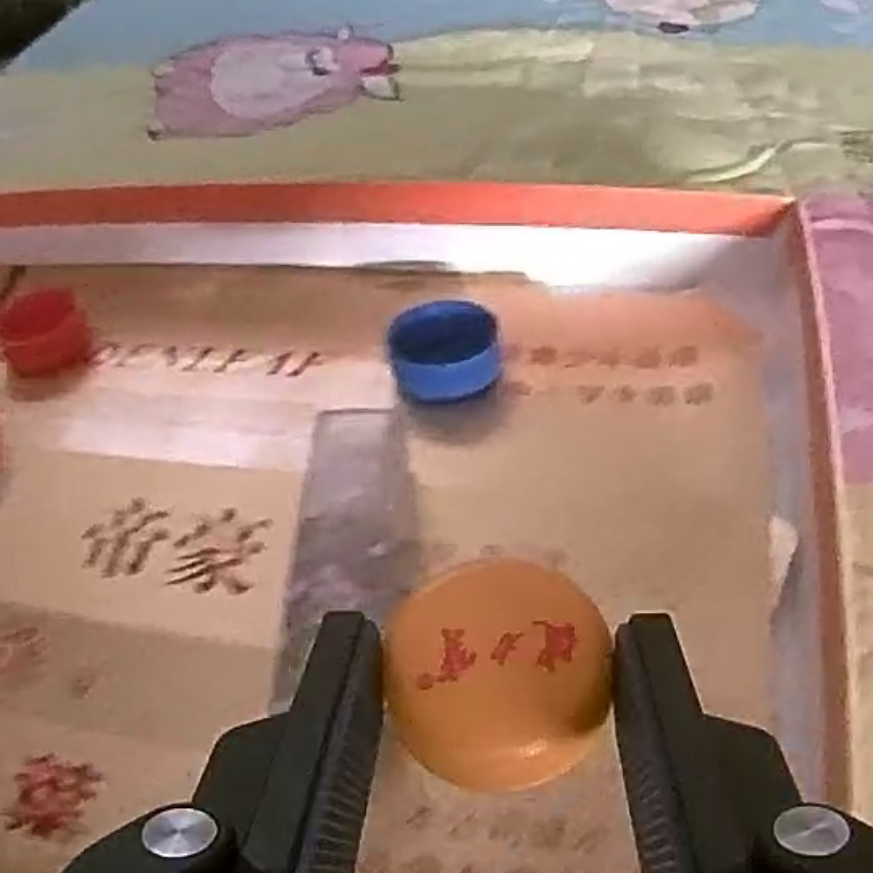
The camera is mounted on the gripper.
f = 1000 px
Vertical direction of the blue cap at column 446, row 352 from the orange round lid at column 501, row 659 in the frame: up
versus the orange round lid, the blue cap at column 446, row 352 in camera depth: farther
